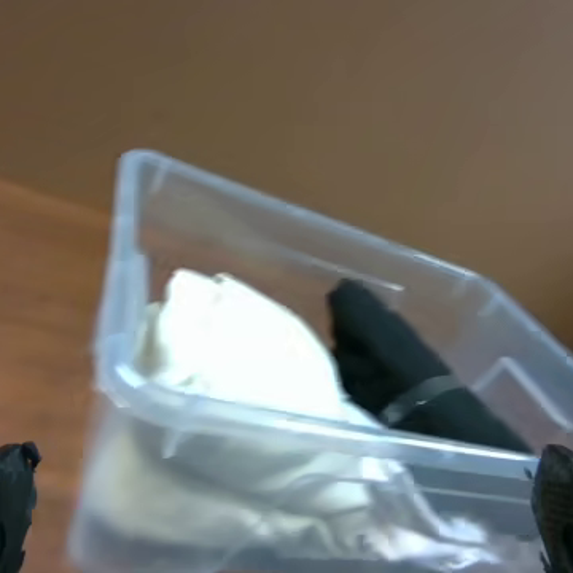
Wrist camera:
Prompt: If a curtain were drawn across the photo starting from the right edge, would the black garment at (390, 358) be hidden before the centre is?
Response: yes

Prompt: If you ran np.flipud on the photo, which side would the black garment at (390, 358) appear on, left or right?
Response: right

